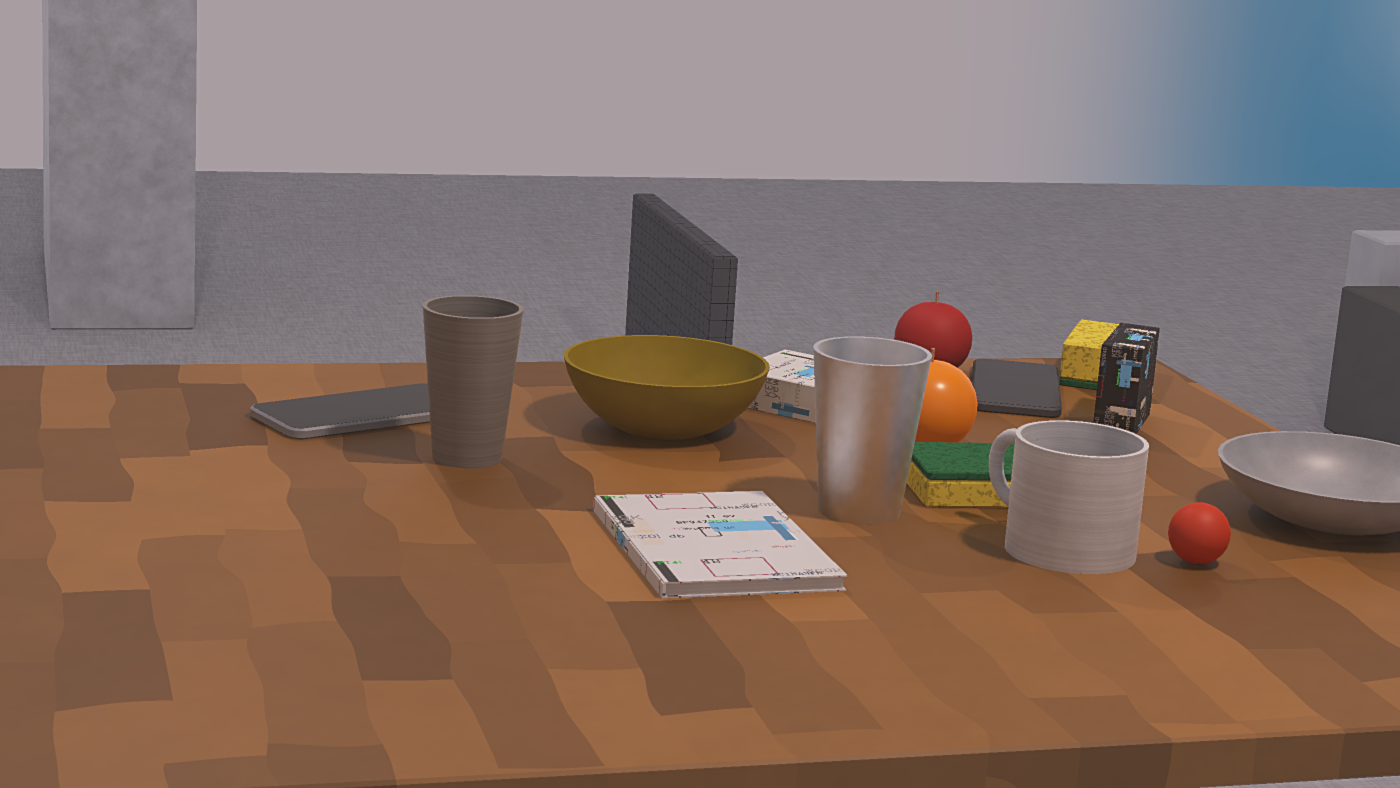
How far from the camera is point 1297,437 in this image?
5.816 feet

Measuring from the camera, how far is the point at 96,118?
175.65 inches

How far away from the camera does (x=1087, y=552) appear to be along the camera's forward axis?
5.089ft

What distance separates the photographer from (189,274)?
15.034ft

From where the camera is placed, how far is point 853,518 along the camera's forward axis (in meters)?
1.624

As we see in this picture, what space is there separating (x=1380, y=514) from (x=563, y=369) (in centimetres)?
66.7

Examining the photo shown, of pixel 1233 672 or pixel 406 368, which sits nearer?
pixel 1233 672

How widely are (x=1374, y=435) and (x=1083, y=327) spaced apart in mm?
2364

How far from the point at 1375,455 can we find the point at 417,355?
9.677 ft

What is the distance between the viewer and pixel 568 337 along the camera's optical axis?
186.53 inches

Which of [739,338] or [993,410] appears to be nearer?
[993,410]

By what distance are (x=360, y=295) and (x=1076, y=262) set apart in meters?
1.764

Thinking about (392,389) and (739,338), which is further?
(739,338)

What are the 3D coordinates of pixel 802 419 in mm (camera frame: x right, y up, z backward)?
(78, -19, -1865)

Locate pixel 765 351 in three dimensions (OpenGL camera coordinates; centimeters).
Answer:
(12.6, 8.2, -472.8)

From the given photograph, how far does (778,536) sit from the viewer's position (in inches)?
61.28

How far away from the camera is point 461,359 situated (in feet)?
5.460
